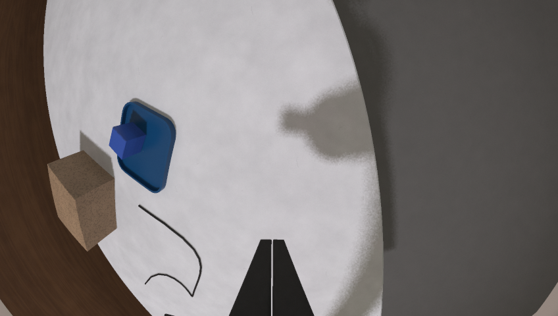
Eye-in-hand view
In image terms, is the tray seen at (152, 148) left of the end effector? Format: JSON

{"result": true}

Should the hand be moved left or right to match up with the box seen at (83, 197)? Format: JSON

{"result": "left"}

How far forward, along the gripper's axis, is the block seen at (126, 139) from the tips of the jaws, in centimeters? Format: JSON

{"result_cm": 11.8}

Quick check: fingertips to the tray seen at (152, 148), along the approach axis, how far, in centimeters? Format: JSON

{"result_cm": 14.4}

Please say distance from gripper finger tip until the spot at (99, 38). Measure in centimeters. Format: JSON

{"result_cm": 40.4}

